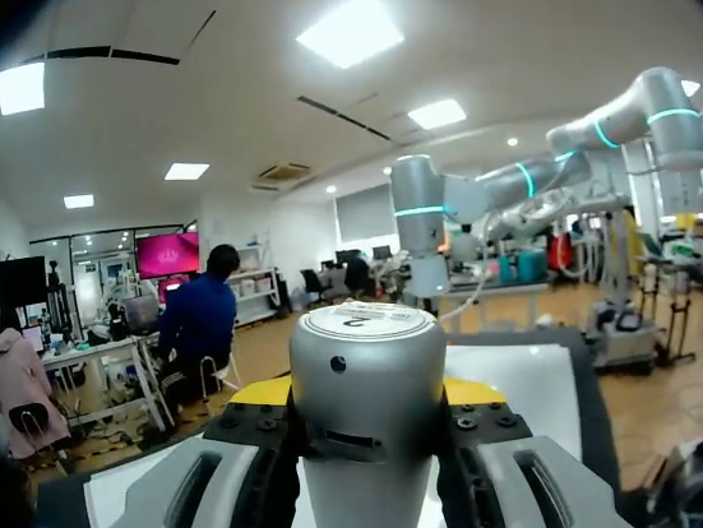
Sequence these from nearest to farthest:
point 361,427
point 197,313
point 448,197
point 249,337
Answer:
point 361,427 < point 448,197 < point 197,313 < point 249,337

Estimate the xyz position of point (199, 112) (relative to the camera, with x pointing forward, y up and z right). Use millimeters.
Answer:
(2036, 1461, -1517)

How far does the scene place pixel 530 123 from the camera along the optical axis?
2795mm

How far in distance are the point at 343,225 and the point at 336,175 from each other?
1.600 m

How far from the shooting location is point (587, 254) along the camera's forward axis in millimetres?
3263

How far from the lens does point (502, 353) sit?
0.555 meters

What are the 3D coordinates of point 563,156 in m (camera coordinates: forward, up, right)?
(0.498, 0.283, 0.541)

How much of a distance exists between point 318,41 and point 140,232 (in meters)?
5.403

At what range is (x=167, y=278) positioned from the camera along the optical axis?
6.582ft

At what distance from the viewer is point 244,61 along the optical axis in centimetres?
153.5

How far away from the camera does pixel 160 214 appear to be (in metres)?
4.787

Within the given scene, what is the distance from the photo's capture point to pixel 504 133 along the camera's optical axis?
3230 mm

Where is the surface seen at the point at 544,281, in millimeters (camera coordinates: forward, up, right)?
(1263, -101, 1097)

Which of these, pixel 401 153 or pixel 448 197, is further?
pixel 401 153

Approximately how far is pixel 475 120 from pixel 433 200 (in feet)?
11.573

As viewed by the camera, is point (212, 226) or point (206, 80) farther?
point (212, 226)

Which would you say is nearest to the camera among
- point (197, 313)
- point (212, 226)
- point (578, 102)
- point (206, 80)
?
point (197, 313)

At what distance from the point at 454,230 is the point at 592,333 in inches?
141.87

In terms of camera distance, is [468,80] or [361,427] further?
[468,80]

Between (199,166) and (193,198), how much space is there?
1.584m

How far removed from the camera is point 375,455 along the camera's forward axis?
0.068 metres

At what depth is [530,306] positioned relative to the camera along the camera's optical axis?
129.9cm

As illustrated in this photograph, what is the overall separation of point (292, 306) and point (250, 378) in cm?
316.3
